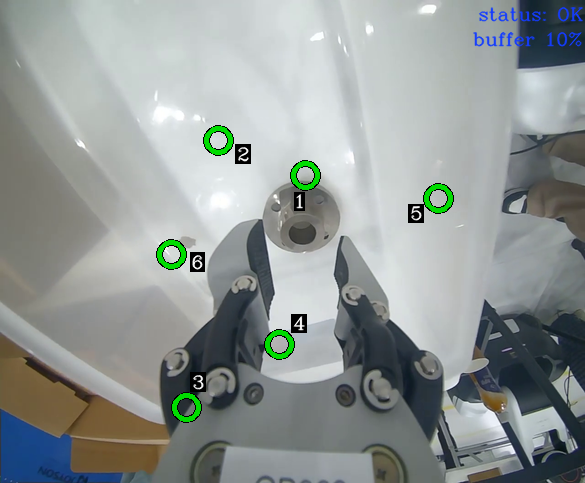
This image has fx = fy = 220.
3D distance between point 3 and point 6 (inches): 5.7
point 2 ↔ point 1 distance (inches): 2.3
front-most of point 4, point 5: point 5
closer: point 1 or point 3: point 3
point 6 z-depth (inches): 7.2
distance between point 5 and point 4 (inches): 8.7
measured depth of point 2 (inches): 5.3
